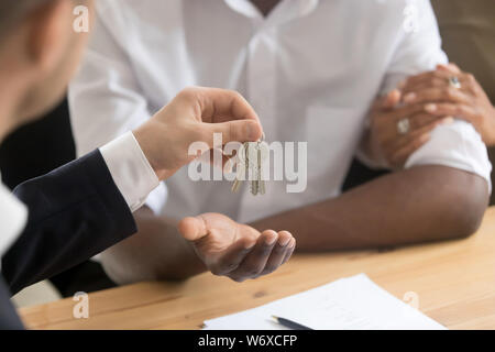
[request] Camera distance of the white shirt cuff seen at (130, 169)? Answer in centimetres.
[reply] It's roughly 96.5 centimetres from the lens.
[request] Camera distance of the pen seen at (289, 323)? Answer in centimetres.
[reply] It's roughly 102.8 centimetres from the lens.
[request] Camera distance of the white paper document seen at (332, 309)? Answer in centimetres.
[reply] It's roughly 106.3 centimetres from the lens.
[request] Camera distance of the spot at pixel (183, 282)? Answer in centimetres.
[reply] It's roughly 111.0 centimetres from the lens.
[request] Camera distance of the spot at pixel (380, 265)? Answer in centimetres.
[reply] It's roughly 113.0 centimetres from the lens.
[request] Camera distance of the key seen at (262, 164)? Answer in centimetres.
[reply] It's roughly 99.2 centimetres from the lens.
